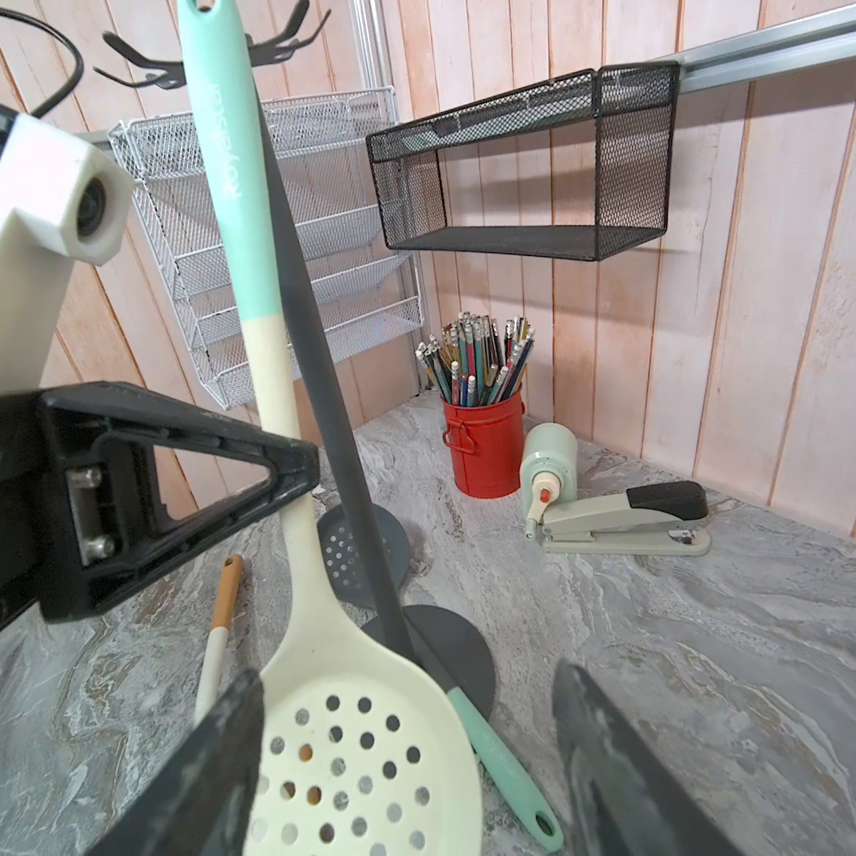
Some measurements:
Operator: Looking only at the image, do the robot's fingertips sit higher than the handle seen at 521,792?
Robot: Yes.
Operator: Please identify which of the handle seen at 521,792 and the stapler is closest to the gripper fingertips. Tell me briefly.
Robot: It's the handle.
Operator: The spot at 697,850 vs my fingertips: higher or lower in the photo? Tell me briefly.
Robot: In the photo, the spot at 697,850 appears lower than the fingertips.
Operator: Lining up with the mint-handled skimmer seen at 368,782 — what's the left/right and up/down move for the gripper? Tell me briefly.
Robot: The offset is 0.016 m left and 0.087 m down.
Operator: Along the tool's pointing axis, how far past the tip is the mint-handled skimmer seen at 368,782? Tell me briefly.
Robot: 0.032 m in the pointing direction.
